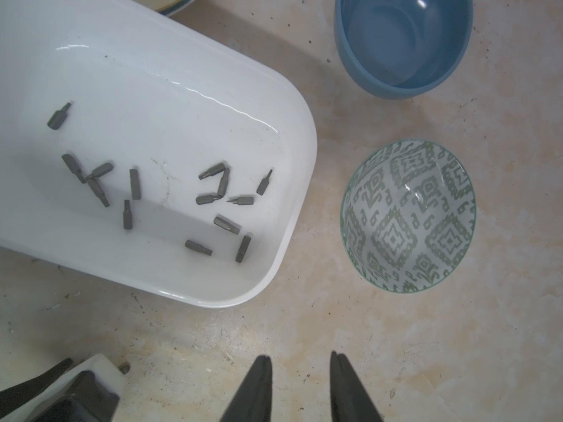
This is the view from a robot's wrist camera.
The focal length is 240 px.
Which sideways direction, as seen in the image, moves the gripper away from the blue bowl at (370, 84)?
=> left
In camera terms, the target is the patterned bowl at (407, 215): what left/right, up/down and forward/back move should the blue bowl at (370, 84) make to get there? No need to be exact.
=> right 5 centimeters, down 10 centimeters and forward 4 centimeters
